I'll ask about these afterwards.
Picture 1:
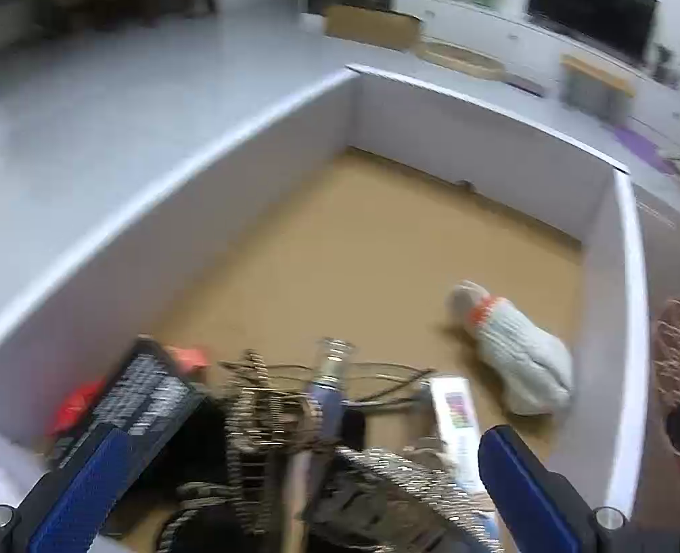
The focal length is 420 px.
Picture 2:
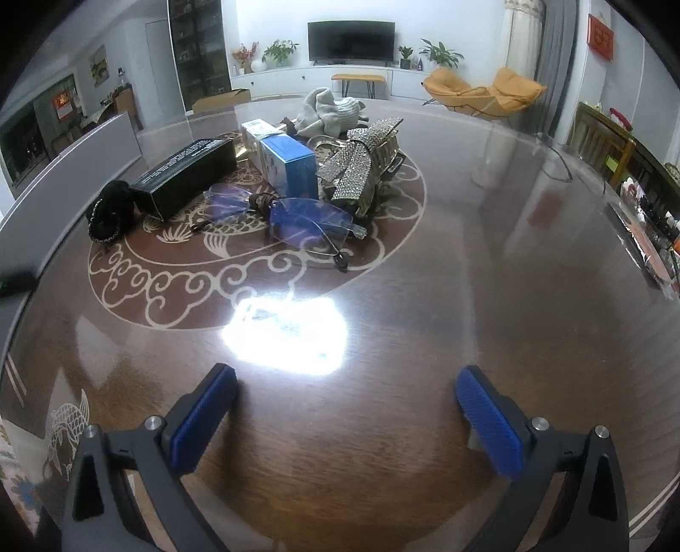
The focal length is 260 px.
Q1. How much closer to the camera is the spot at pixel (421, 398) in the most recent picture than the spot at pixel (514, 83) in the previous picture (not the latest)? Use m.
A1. 2.24

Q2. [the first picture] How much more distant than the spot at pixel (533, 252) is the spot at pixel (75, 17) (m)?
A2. 2.80

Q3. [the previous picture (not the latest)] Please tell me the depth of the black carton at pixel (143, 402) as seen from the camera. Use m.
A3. 0.19

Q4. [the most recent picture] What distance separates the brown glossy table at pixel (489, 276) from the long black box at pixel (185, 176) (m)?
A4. 0.26

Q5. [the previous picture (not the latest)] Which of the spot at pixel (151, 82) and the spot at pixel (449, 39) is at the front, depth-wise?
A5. spot at pixel (151, 82)

